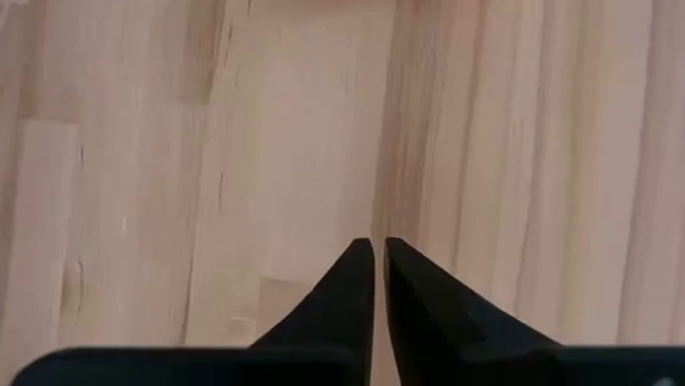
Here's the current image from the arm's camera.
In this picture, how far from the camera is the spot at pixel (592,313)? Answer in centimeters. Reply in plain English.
Seen from the camera, the spot at pixel (592,313) lies at a depth of 24.7 centimeters.
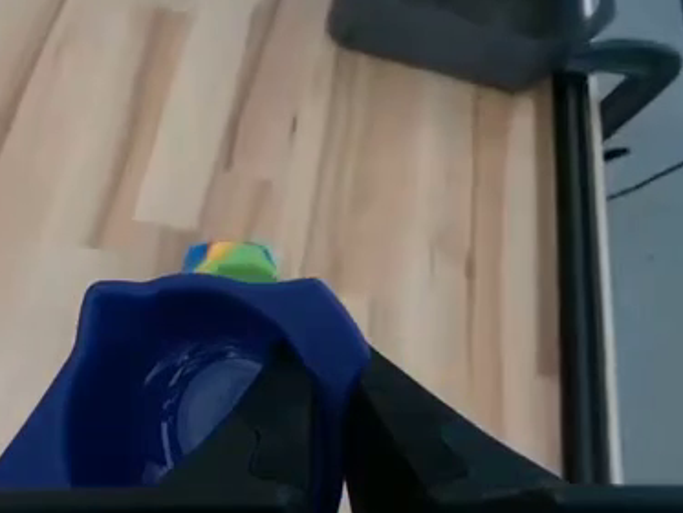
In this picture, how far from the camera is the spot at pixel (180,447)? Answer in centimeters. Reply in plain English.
Seen from the camera, the spot at pixel (180,447) lies at a depth of 11.3 centimeters.
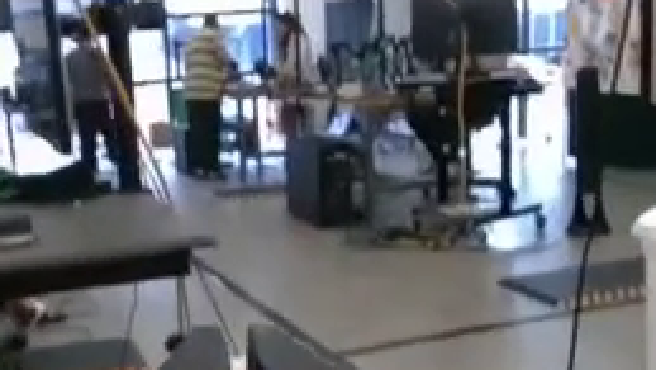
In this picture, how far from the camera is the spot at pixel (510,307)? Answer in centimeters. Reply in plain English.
Seen from the camera, the spot at pixel (510,307) lies at a depth of 400.4 centimeters.
